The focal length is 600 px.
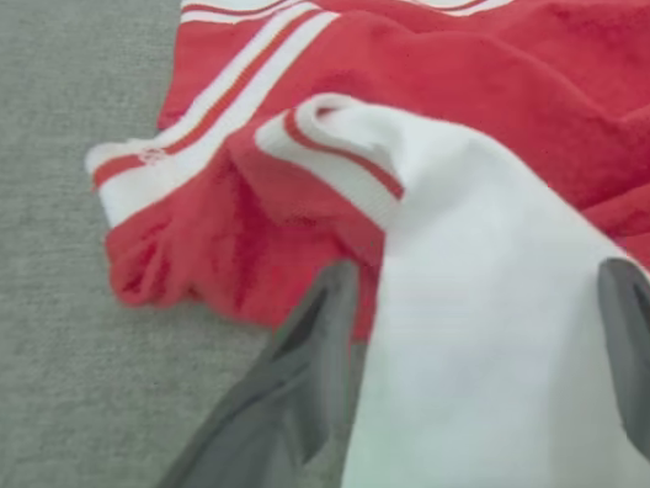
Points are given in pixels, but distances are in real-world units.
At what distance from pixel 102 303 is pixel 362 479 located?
0.242 feet

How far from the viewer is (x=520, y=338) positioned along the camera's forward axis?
0.340ft

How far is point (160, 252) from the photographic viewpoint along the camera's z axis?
13.0 centimetres

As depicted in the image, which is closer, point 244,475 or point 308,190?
point 244,475

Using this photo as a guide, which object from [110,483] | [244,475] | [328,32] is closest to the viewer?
[244,475]

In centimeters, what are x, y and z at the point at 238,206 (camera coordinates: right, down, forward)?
(-1.8, -0.8, 13.4)

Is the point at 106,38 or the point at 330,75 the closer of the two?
the point at 330,75

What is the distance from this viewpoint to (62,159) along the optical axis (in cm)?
17.5

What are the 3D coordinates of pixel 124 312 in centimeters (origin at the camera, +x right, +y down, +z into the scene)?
(-4.4, 1.6, 14.6)

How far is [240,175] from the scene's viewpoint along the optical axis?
0.132 meters

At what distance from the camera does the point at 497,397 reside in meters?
0.103

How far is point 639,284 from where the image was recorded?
3.43 inches

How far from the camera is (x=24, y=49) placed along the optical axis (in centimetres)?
20.8

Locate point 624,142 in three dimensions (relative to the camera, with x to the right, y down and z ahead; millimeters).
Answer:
(78, -27, 142)

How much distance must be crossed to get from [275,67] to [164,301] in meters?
0.062

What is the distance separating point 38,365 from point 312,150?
0.074 m

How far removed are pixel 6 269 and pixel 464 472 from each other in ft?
0.373

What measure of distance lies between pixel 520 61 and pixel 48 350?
0.127m

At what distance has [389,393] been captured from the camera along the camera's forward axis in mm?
109

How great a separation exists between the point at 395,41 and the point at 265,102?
36 mm

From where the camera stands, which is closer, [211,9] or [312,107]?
[312,107]

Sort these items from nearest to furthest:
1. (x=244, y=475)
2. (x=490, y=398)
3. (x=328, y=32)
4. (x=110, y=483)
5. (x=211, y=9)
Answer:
1. (x=244, y=475)
2. (x=490, y=398)
3. (x=110, y=483)
4. (x=328, y=32)
5. (x=211, y=9)

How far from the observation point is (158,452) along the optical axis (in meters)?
0.127
